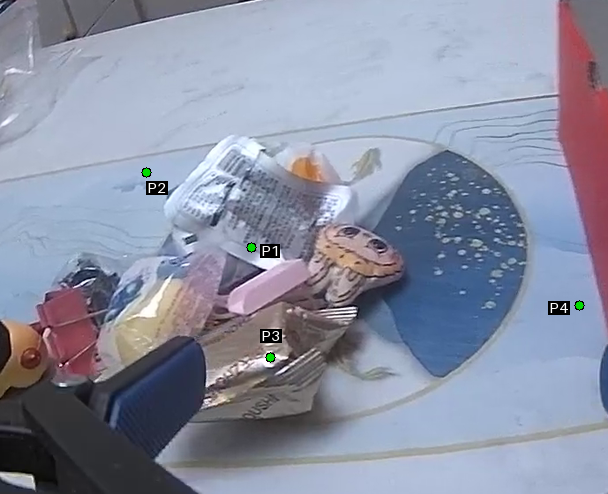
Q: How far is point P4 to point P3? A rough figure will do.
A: 17 cm
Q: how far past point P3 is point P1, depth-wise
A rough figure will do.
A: 9 cm
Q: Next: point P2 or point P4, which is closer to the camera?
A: point P4
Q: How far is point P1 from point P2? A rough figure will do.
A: 18 cm
